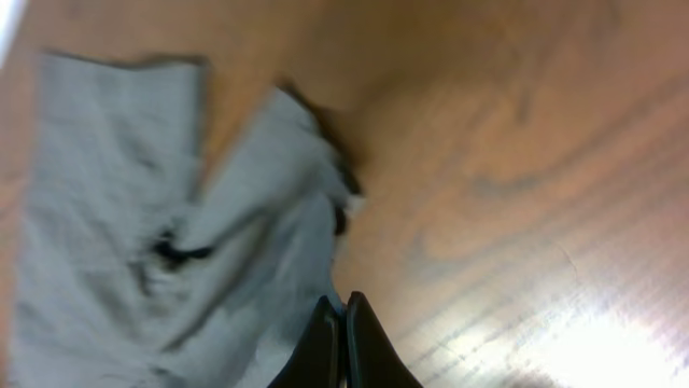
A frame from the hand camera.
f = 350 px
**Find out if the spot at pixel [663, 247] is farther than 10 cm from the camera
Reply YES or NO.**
YES

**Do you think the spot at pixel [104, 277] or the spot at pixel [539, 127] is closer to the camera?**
the spot at pixel [539, 127]

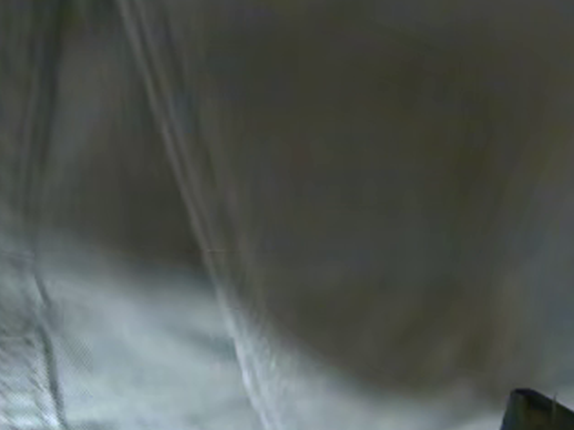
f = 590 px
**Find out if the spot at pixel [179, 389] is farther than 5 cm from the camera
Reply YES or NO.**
YES

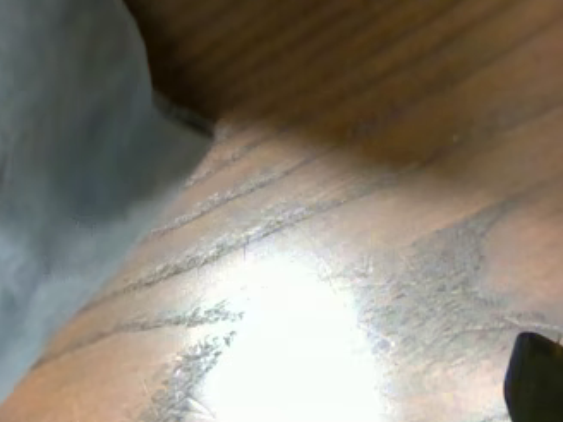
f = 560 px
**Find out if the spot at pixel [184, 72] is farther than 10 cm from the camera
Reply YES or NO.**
YES

